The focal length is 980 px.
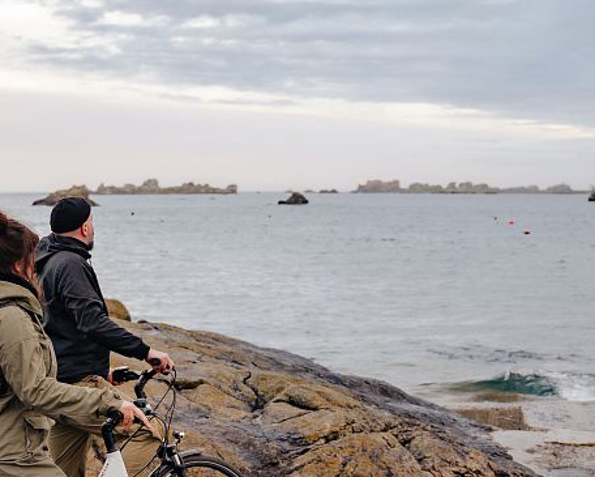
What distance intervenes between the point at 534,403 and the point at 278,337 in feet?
47.9

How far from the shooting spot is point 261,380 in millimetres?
10890

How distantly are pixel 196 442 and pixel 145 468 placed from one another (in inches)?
111

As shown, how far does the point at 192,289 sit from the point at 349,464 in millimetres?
39417

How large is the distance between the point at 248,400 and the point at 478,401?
986 centimetres

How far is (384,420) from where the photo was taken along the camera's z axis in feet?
32.9

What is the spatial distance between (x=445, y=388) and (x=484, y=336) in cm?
1036

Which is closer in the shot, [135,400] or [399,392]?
[135,400]

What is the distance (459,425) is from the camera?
14.0 metres

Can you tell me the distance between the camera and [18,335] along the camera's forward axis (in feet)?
13.6

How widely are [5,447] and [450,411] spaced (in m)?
12.6

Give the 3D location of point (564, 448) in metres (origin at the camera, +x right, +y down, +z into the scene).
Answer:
(3.35, 2.65, 12.30)

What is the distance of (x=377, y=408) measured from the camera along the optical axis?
1213cm

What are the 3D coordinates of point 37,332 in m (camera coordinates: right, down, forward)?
(-1.14, 0.41, 4.24)

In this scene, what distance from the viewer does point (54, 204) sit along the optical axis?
574 cm

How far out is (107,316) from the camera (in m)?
5.62

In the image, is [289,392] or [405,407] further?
[405,407]

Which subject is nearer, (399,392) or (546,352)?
(399,392)

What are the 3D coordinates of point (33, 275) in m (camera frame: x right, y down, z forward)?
(-1.19, 0.17, 4.36)

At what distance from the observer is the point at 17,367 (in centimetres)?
411

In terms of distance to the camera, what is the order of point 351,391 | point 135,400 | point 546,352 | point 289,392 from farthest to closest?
1. point 546,352
2. point 351,391
3. point 289,392
4. point 135,400

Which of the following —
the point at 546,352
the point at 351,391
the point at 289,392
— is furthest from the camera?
the point at 546,352

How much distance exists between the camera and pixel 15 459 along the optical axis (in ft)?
13.9
